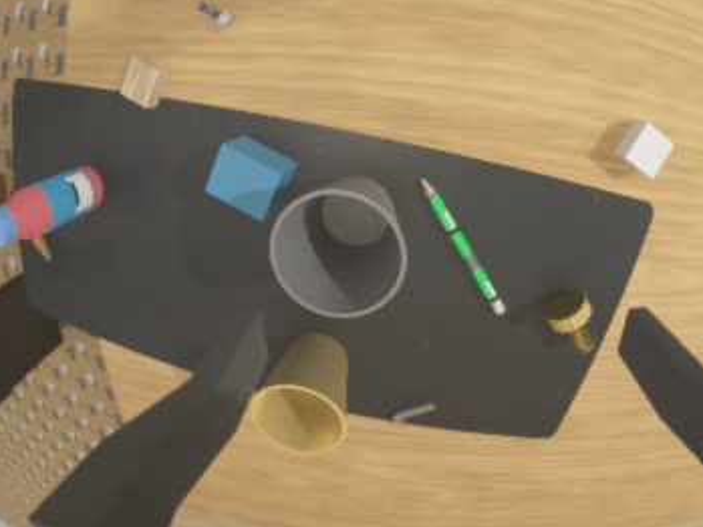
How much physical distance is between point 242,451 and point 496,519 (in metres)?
0.340

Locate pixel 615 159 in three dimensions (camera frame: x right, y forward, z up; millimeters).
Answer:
(212, 301, 80)

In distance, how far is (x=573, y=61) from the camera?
0.275 metres

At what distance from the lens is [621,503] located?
477 mm

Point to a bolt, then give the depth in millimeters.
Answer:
[571, 316], 320 millimeters

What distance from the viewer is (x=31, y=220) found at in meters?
0.290

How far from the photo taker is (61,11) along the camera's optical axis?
1.164 metres

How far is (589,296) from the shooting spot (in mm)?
350

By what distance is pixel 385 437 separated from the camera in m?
0.452

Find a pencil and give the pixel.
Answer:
(464, 248)

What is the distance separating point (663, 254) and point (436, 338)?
0.225m

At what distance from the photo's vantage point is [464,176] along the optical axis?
32.3cm

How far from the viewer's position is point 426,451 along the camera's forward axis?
454mm

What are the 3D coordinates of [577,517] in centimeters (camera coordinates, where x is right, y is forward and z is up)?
(29.9, 49.4, -37.5)

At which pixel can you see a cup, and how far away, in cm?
[339, 248], 34.8 cm

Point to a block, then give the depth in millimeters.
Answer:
(250, 176), 304 millimeters
